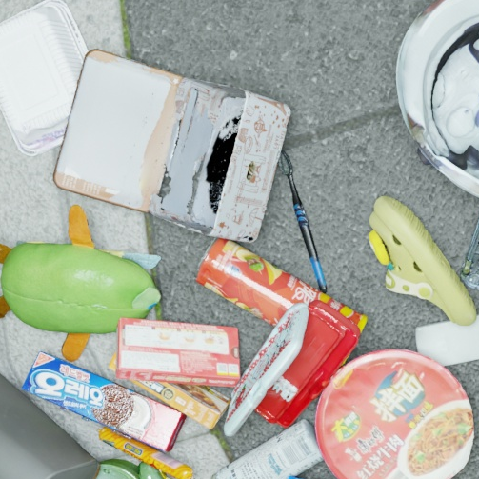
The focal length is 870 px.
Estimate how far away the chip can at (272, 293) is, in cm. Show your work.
Edges: (208, 250), (359, 334)
Real size parallel to the image plane ~ 21.6 cm
Apparent size = sqrt((359 - 208)**2 + (334 - 250)**2) = 173 px
Distance from the camera = focal length * real size / apparent size = 870 * 21.6 / 173 = 108.6 cm
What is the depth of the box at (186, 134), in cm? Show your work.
Edges: (68, 119), (273, 177)
Real size parallel to the image plane ~ 26.0 cm
Apparent size = sqrt((273 - 68)**2 + (177 - 119)**2) = 213 px
Distance from the camera = focal length * real size / apparent size = 870 * 26.0 / 213 = 106.2 cm
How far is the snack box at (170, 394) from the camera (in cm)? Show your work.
Edges: (115, 353), (221, 416)
Real size parallel to the image plane ~ 15.7 cm
Apparent size = sqrt((221 - 115)**2 + (416 - 353)**2) = 123 px
Distance from the camera = focal length * real size / apparent size = 870 * 15.7 / 123 = 111.0 cm
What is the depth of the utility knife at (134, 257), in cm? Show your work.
Edges: (19, 243), (160, 260)
Real size parallel to the image plane ~ 18.6 cm
Apparent size = sqrt((160 - 19)**2 + (260 - 243)**2) = 142 px
Distance from the camera = focal length * real size / apparent size = 870 * 18.6 / 142 = 114.0 cm
